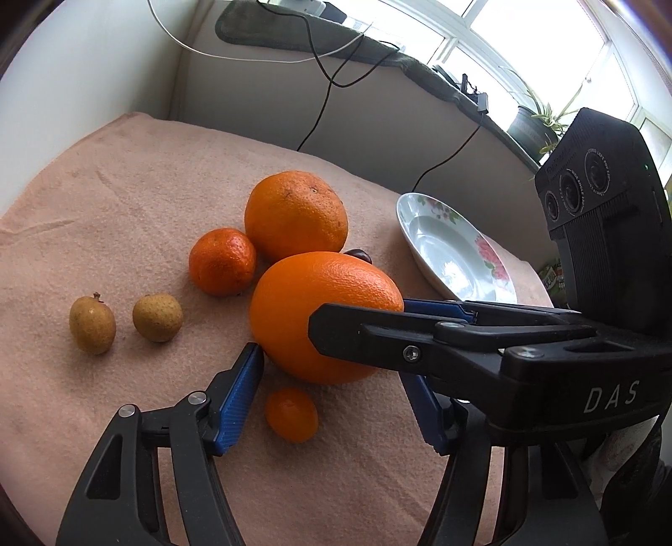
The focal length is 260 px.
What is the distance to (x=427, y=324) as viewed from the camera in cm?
7.2

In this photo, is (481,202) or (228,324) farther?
(481,202)

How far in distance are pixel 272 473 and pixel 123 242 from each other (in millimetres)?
162

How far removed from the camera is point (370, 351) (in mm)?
76

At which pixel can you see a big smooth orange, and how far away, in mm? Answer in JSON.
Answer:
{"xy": [294, 301], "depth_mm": 103}

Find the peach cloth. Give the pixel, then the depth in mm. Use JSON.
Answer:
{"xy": [126, 189], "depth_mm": 151}

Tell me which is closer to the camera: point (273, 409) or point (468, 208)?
point (273, 409)

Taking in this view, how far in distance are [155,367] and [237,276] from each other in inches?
2.58

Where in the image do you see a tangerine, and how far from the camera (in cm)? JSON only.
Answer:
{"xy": [223, 261], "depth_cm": 12.6}

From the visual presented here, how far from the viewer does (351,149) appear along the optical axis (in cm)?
42.0

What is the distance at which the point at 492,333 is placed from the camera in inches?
2.12

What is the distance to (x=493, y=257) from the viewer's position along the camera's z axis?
292 mm

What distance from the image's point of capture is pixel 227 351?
124 millimetres

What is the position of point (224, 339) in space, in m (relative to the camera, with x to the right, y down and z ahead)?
(-0.058, 0.032, 0.128)

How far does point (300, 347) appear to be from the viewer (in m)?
0.100

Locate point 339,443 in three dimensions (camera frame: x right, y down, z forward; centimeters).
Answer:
(0.4, 8.5, 11.6)

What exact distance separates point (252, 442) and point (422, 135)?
1.628ft

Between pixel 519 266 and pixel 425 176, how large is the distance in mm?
270

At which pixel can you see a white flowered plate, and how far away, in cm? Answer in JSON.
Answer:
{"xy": [424, 214], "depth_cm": 28.7}

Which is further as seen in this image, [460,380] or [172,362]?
[172,362]

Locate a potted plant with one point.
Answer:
[534, 122]

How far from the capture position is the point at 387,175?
1.520 feet
